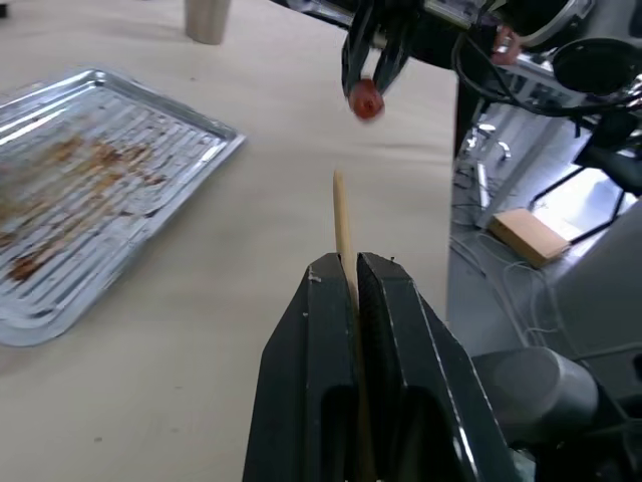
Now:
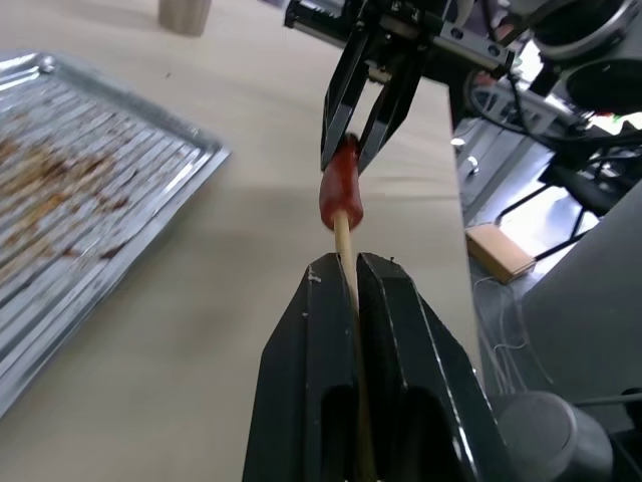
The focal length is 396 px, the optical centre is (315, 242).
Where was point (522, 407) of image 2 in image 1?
[515, 358]
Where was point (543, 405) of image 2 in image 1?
[534, 355]
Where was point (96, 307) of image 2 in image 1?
[144, 249]
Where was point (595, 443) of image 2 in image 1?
[579, 385]
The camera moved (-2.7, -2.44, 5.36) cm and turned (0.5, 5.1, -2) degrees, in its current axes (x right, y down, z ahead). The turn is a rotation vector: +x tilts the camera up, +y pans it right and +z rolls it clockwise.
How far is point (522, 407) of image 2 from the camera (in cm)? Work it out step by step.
Match in image 1: (515, 358)
Lens distortion: small
Without the rotation = (515, 358) rotated by (-0.5, -5.1, 2) degrees = (469, 363)
Parallax in x = 469 - 522 = -53 px
Pixels from centre = 469 - 315 = 154 px
Depth = (focal length · move right - pixels from centre · move ahead) / parallax = (396 · (-2.7) - 154 · 5.36) / (-53) = (-1069.2 - 825.44) / (-53) = -1894.64 / (-53) = 35.7 cm
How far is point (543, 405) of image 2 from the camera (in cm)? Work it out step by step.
Match in image 1: (534, 355)
Lens distortion: small
Without the rotation = (534, 355) rotated by (-0.5, -5.1, 2) degrees = (487, 360)
Parallax in x = 487 - 543 = -56 px
Pixels from centre = 487 - 315 = 172 px
Depth = (focal length · move right - pixels from centre · move ahead) / parallax = (396 · (-2.7) - 172 · 5.36) / (-56) = (-1069.2 - 921.92) / (-56) = -1991.12 / (-56) = 35.6 cm
